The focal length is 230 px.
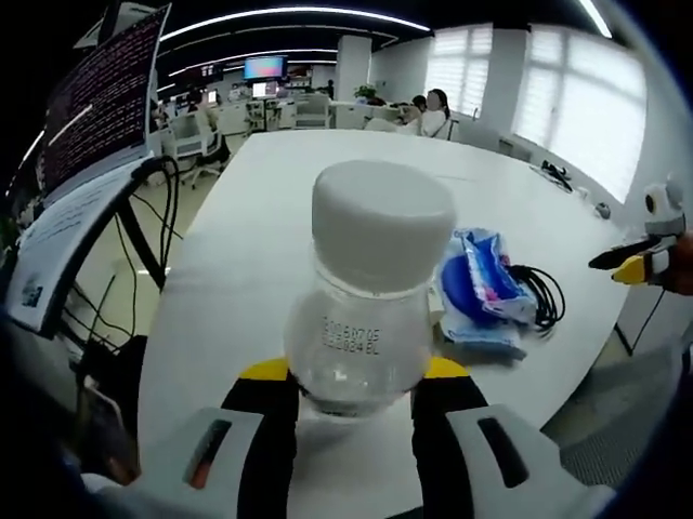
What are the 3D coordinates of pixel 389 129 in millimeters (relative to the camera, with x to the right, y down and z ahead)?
(378, -1373, 2150)

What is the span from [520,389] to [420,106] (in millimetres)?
3032

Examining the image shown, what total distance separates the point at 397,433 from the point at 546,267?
39.1cm

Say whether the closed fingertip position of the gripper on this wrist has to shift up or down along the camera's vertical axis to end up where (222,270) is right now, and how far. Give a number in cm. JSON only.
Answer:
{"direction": "up", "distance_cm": 3.4}

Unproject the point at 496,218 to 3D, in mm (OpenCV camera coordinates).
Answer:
(314, -86, 429)

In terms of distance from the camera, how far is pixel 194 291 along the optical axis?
22.6 centimetres

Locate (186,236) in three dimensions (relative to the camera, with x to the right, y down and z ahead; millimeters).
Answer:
(-271, -35, 299)

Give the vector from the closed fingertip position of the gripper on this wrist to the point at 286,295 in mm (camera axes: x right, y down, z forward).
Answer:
(-70, -10, 115)

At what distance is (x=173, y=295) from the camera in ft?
0.71

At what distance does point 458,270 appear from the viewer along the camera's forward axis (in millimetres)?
272

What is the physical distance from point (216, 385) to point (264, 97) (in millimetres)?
3561

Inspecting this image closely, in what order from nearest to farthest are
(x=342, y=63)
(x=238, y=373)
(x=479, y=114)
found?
(x=238, y=373) < (x=479, y=114) < (x=342, y=63)

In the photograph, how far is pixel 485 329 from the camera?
0.688ft

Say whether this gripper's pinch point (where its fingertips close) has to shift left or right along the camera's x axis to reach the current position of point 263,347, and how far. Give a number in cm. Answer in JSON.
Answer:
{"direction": "left", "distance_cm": 8.1}

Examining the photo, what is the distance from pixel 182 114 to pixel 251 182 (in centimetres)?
275.2

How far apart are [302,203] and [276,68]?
128.02 inches

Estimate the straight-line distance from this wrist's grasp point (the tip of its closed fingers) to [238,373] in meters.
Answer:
0.12

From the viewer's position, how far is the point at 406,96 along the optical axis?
4.27 meters

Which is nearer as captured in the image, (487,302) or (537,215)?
(487,302)

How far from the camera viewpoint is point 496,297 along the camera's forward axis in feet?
0.72

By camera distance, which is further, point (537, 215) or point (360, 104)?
point (360, 104)

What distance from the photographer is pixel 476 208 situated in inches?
17.89

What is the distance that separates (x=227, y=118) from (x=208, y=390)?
493.3 cm

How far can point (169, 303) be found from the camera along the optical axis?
206 millimetres

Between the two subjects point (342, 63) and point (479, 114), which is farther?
point (342, 63)

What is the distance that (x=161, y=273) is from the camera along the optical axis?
21.1 cm

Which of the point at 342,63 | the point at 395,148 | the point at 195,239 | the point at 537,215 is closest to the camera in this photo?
the point at 195,239
